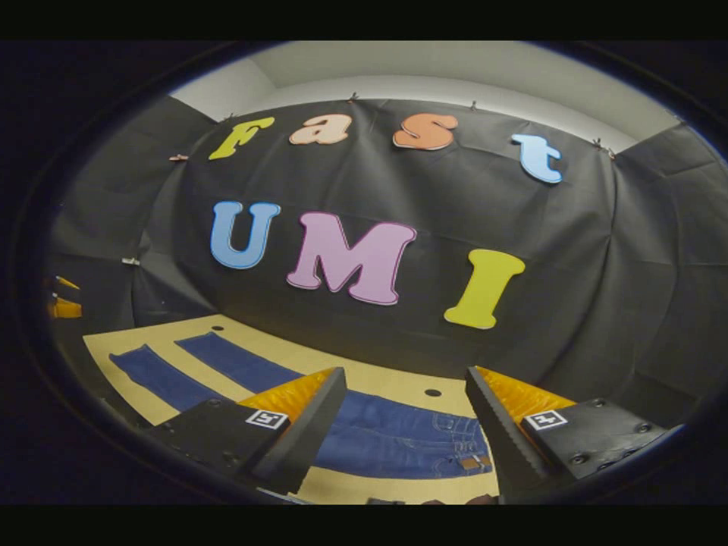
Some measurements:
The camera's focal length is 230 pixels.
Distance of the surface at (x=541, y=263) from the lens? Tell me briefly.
Roughly 54.2 cm.
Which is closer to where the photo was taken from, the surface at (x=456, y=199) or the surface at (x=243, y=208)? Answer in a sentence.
That would be the surface at (x=456, y=199).
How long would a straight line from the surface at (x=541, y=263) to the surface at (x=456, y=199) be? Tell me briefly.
About 34.5 cm apart.
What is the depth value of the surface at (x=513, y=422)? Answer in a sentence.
I'd say 5.7 cm.
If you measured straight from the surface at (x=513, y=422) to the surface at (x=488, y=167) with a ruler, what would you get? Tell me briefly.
About 73.2 cm apart.
